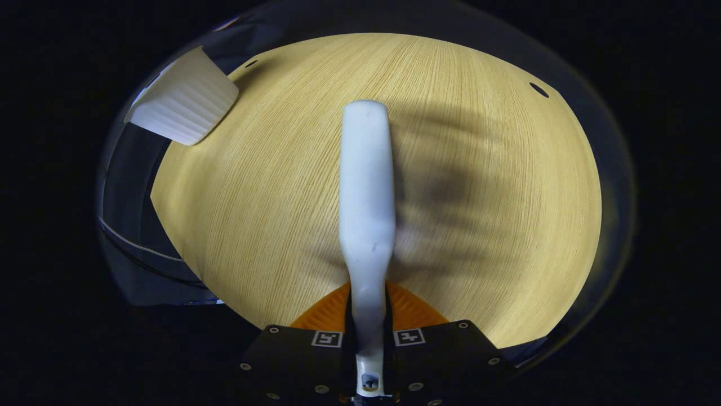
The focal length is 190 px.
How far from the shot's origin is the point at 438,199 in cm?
14.3

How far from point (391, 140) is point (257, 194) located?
0.499 feet

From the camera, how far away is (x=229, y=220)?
0.569 ft

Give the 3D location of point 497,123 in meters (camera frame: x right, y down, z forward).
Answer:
(0.156, -0.110, 0.140)

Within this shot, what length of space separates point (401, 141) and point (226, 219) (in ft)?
0.719

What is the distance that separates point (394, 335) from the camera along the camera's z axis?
0.212ft

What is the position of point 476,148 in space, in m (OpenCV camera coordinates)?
(0.113, -0.066, 0.142)

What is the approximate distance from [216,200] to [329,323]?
0.717 ft

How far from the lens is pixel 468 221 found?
0.136 m

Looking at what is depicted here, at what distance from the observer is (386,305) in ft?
0.317

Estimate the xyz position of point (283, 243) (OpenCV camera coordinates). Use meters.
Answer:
(-0.075, 0.039, 0.158)

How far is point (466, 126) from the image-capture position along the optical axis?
0.479 ft

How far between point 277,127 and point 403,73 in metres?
0.177

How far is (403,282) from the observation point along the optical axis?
138 millimetres

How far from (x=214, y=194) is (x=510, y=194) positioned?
348 millimetres

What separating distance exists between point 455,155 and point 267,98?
0.269m

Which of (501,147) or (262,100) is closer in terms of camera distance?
(501,147)

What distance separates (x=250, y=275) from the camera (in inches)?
6.28

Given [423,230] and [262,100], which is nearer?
[423,230]

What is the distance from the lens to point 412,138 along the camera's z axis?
0.153 meters

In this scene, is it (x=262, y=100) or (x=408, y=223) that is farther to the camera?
(x=262, y=100)
